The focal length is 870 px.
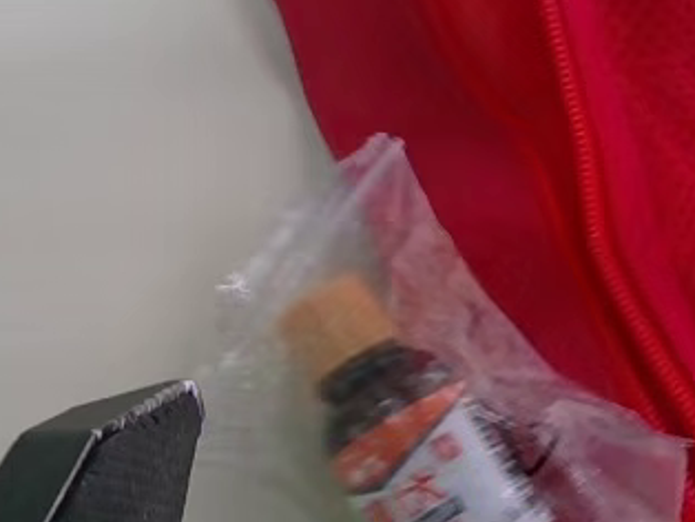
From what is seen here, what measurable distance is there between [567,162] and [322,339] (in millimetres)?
64

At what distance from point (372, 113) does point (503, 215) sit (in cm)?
3.7

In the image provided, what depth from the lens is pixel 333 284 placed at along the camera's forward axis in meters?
0.173

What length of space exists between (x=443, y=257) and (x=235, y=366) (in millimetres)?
48

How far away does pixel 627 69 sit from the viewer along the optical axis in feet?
0.679

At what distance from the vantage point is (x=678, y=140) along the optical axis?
0.666 ft

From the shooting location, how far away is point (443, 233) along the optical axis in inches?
7.16

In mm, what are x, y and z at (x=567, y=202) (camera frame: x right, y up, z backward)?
(46, 12, -180)

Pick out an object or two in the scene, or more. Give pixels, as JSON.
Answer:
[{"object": "clear bag", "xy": [415, 487]}]

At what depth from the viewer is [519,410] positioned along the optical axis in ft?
0.521

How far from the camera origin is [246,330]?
0.172 m

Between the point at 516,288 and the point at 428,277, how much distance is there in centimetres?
1.9

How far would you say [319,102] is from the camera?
0.644 ft

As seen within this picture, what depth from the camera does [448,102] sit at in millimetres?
195

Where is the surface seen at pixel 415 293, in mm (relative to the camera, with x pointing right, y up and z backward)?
(14, -6, -173)
